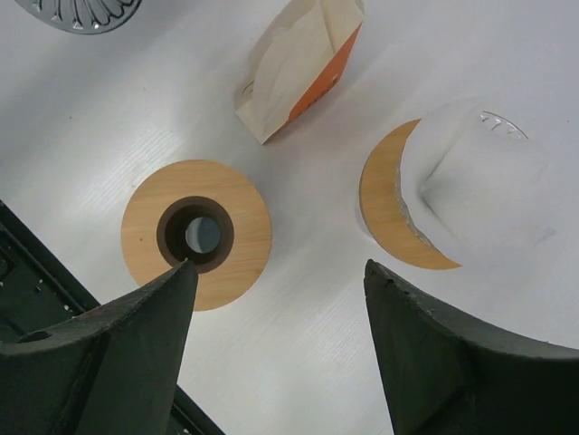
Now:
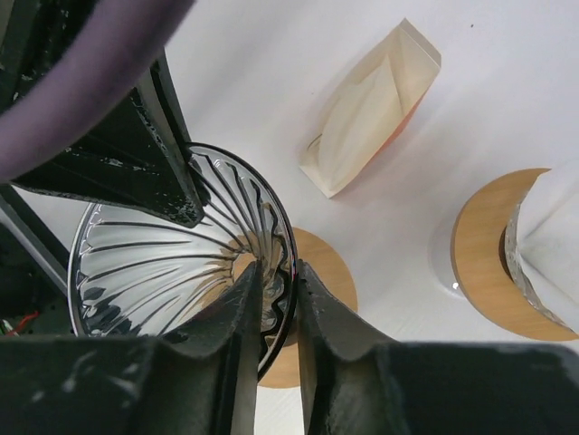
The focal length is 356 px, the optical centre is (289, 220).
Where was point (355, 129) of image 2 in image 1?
[285, 73]
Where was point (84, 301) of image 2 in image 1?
moved
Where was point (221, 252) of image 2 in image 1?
moved
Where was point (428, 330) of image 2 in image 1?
[348, 271]
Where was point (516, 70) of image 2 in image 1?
[445, 31]
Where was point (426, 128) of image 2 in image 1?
[359, 81]
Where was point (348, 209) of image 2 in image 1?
[281, 156]
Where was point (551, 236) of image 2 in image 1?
[443, 178]
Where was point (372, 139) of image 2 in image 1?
[299, 83]
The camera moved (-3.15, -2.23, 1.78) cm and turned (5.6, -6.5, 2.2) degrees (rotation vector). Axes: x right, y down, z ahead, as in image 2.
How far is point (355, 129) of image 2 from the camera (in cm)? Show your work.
Match in image 1: (285, 73)
Lens distortion: small
With the camera's turn undone = (285, 73) rotated by (-5.6, 6.5, -2.2) degrees = (320, 111)
Disparity in x = 320 − 355 = -35 px
Pixels from centre = 320 − 289 = 31 px
Depth = (focal length × move right − pixels from centre × move ahead) / disparity = (356 × (-3.15) − 31 × 1.78) / (-35) = (-1121.4 − 55.18) / (-35) = -1176.58 / (-35) = 33.6 cm
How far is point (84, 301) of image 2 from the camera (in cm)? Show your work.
Match in image 1: it moved, so can't triangulate
Estimated depth ≈ 16.3 cm
